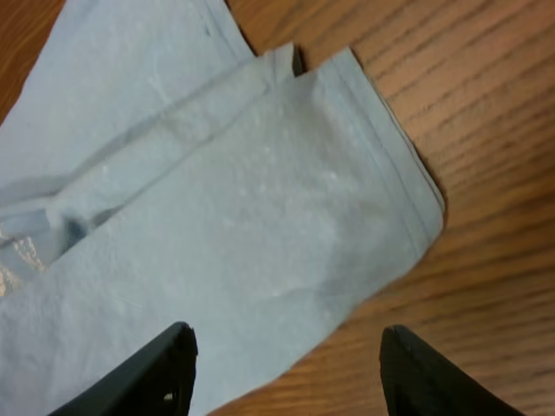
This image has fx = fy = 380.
**Question:** Given the point at column 365, row 304 and the point at column 113, row 284, return the one closer to the camera.
(A) the point at column 365, row 304
(B) the point at column 113, row 284
**Answer:** (A) the point at column 365, row 304

**Question:** how far the point at column 113, row 264 from the point at column 327, row 93
(A) 17 cm
(B) 27 cm
(C) 10 cm
(D) 6 cm
**Answer:** (A) 17 cm

**Question:** Give me the depth of the point at column 286, row 356.
(A) 33 cm
(B) 20 cm
**Answer:** (B) 20 cm

**Question:** How far off is the point at column 298, row 56 from the point at column 286, row 356?
(A) 11 cm
(B) 15 cm
**Answer:** (B) 15 cm

**Question:** Check whether the distance from the camera to the point at column 298, row 56 exceeds 40 cm.
(A) Yes
(B) No
**Answer:** (B) No

**Question:** At what distance from the camera does the point at column 72, row 131 appear?
(A) 51 cm
(B) 26 cm
(C) 103 cm
**Answer:** (B) 26 cm

**Question:** If I'm looking through this camera, how far away is the point at column 113, row 264?
(A) 13 cm
(B) 24 cm
**Answer:** (B) 24 cm

**Question:** Depth of the point at column 327, row 93 from the viewer?
(A) 17 cm
(B) 27 cm
**Answer:** (A) 17 cm

